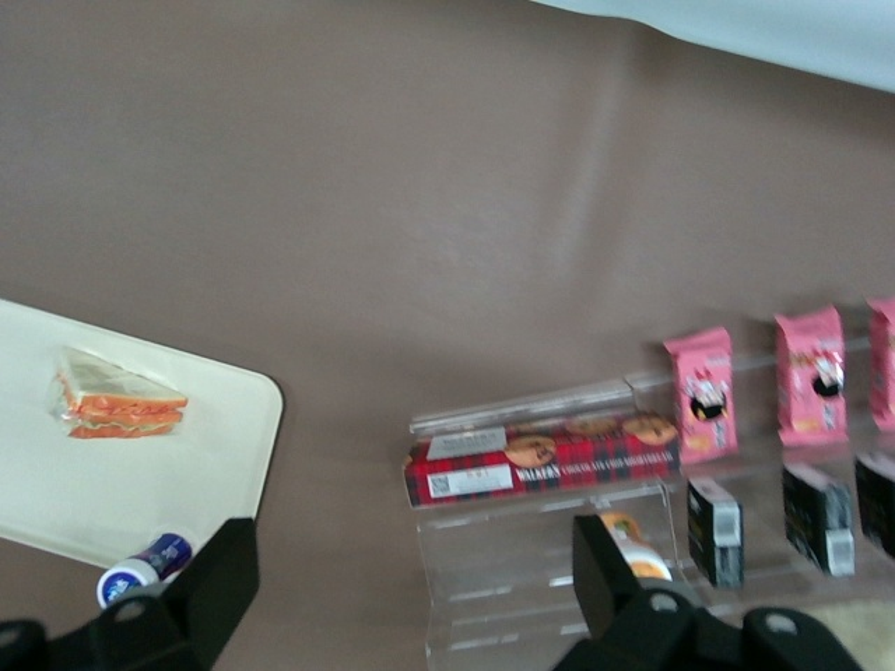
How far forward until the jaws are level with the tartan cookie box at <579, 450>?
30.5 cm from the fingertips.
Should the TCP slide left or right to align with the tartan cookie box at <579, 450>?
I'm going with right.
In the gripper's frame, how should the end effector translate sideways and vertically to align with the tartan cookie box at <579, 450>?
Move 11.7 cm to the right and 8.6 cm down.
